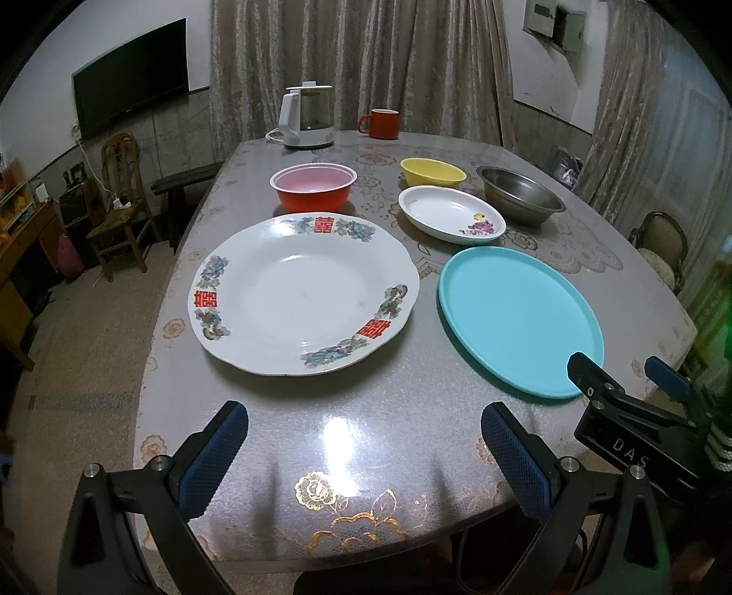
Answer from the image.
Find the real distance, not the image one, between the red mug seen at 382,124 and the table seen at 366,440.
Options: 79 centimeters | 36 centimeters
79 centimeters
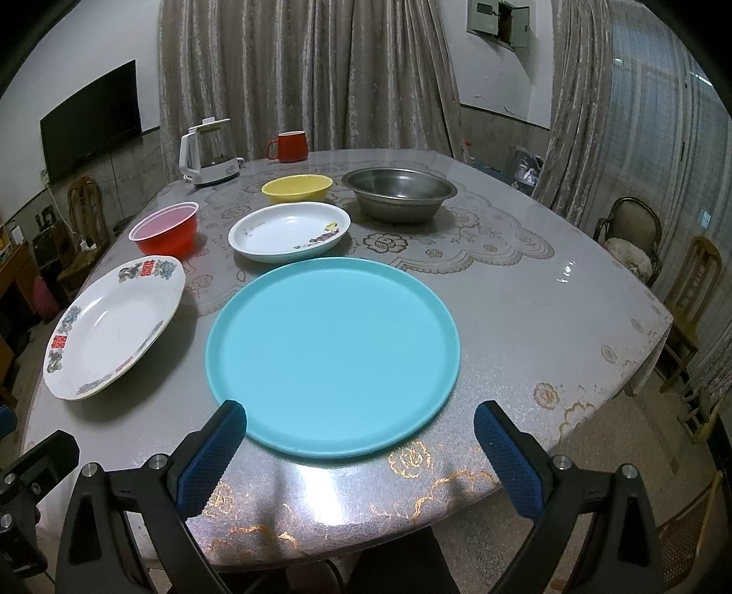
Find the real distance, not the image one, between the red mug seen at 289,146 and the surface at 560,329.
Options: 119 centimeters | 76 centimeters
76 centimeters
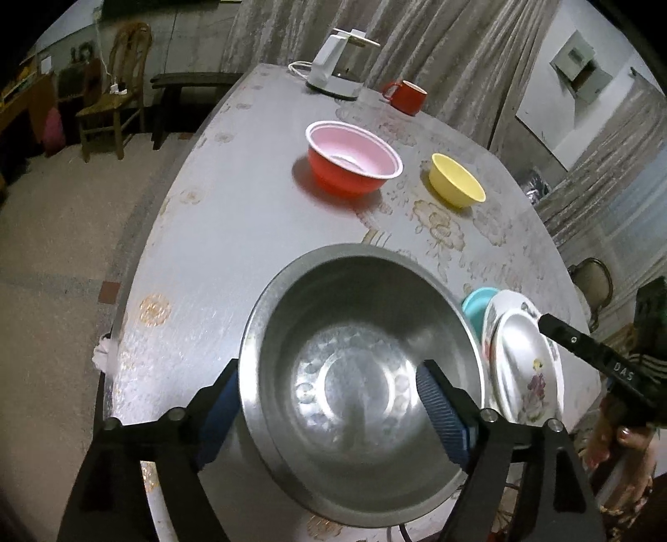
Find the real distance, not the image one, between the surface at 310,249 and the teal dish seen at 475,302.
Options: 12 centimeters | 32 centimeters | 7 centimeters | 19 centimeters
19 centimeters
